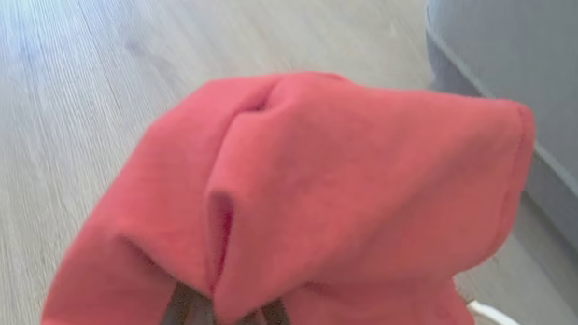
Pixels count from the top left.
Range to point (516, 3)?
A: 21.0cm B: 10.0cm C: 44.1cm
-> C
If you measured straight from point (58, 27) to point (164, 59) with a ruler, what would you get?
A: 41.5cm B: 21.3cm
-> B
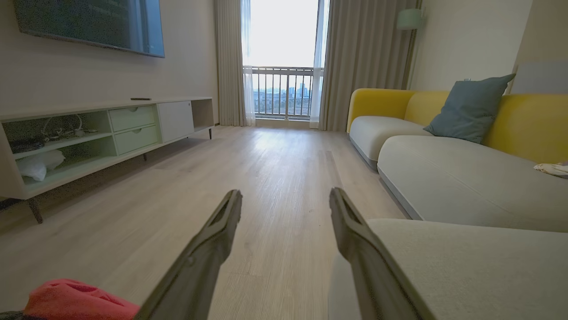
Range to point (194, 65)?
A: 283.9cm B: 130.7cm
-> A
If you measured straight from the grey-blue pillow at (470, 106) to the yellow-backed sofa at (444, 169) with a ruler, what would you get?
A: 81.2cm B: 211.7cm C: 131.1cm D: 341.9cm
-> A
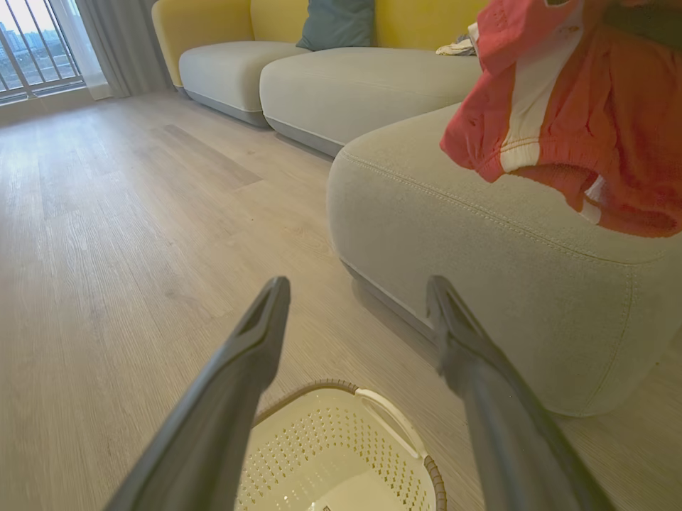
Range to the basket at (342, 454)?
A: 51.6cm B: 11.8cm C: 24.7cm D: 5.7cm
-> A
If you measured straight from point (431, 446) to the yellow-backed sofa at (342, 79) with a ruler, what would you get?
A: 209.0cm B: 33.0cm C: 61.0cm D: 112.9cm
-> D
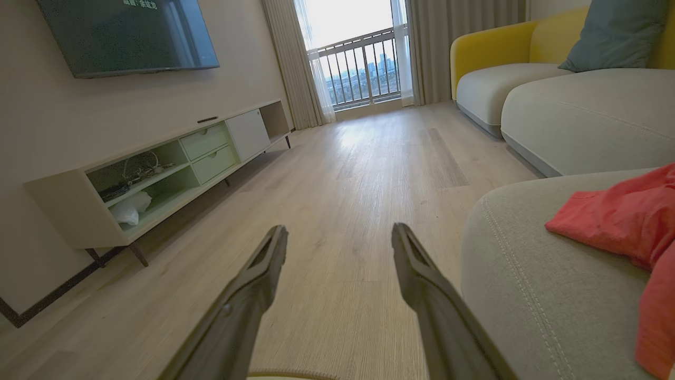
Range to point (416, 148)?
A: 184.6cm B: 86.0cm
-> A
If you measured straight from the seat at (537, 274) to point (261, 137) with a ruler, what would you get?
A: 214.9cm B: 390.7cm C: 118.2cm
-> A
